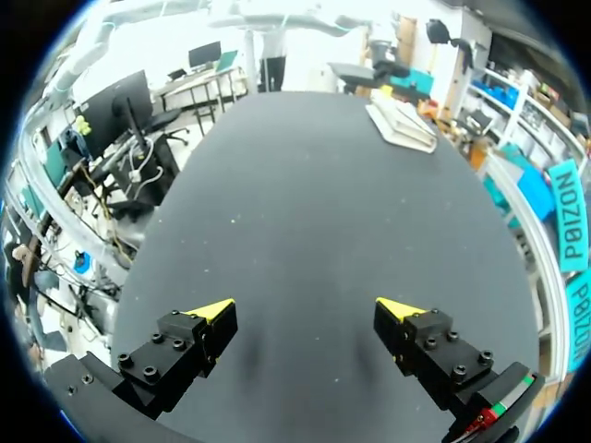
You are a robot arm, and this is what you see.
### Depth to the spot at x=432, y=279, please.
Approximately 19.9 cm.

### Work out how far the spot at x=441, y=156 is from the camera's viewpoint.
Approximately 38.1 cm.

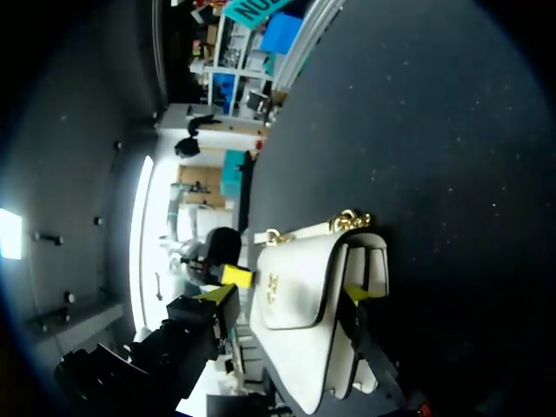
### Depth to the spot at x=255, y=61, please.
Approximately 191.4 cm.

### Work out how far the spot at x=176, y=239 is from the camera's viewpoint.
Approximately 114.5 cm.

